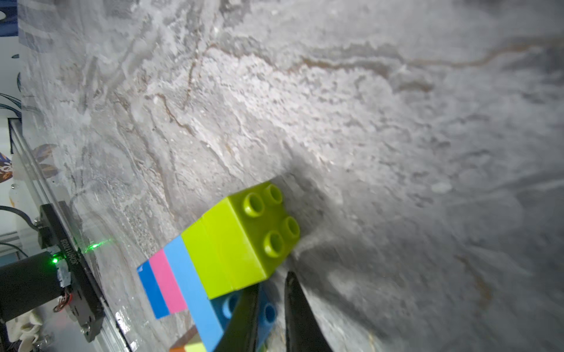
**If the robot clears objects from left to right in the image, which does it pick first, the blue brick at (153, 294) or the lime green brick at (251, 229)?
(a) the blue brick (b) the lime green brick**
a

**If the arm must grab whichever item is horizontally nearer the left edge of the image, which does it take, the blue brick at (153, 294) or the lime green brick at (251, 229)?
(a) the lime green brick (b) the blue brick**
b

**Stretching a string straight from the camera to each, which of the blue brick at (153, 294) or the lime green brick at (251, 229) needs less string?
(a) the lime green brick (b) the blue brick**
a

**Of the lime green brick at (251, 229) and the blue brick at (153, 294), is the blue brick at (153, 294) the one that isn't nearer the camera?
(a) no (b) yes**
b

